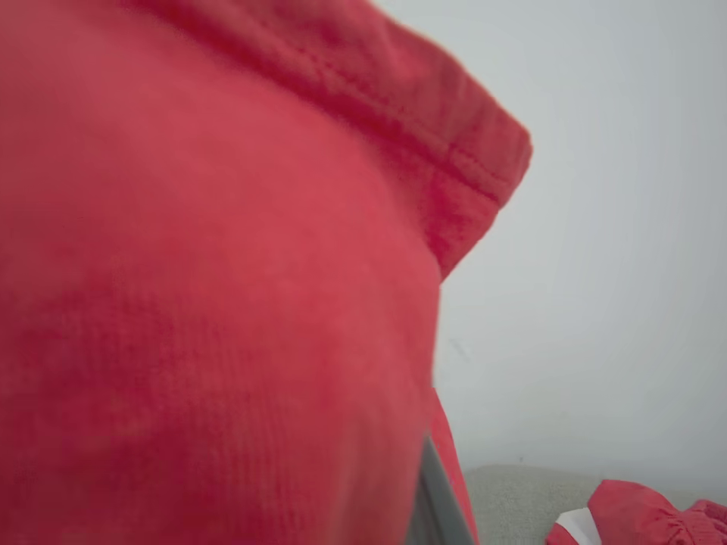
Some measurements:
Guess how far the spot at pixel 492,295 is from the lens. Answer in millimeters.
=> roughly 542 mm
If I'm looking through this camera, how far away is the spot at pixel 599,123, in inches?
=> roughly 18.9 in
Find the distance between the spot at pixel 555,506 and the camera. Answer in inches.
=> roughly 15.1 in
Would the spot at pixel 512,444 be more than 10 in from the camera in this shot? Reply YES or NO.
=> YES
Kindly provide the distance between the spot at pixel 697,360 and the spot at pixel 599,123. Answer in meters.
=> roughly 0.352 m
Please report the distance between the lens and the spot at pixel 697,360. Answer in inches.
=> roughly 19.7 in
